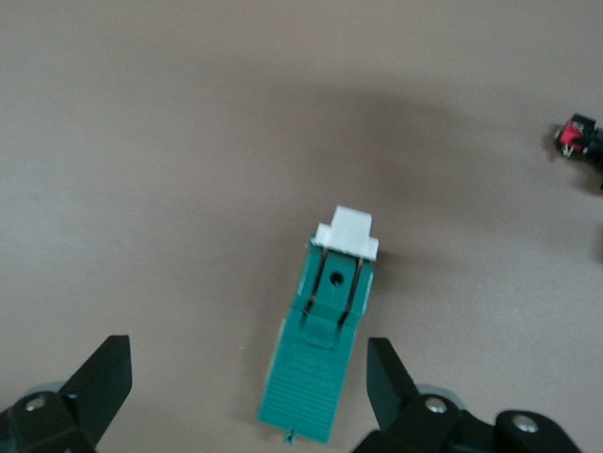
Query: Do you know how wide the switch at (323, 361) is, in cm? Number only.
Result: 4.3
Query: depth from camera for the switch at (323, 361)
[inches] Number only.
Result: 9.4
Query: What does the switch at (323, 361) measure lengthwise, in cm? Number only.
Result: 13.4
